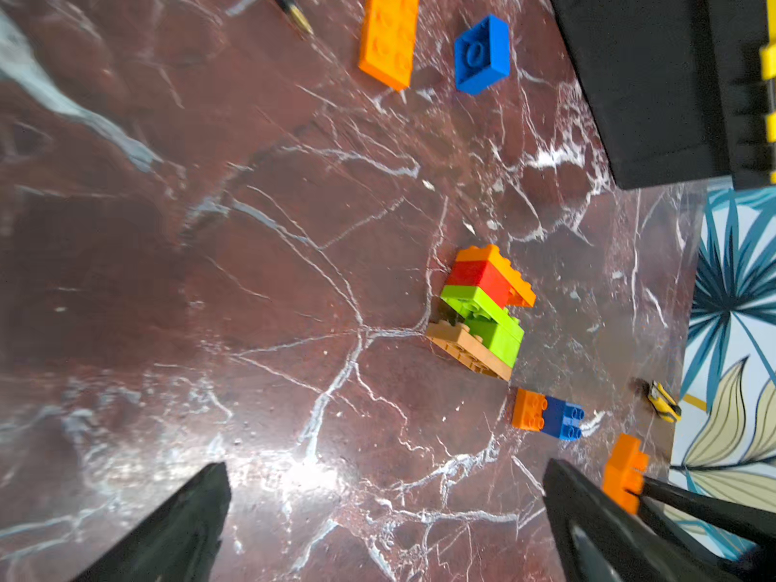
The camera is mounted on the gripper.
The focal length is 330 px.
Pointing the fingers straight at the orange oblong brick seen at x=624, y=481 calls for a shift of 0.13 meters to the right and 0.08 meters down.
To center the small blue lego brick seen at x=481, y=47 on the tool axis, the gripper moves 0.07 meters to the right and 0.13 meters up.
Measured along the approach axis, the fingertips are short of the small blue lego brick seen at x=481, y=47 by 0.21 meters.
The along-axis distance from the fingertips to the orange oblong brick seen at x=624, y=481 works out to 0.05 meters.
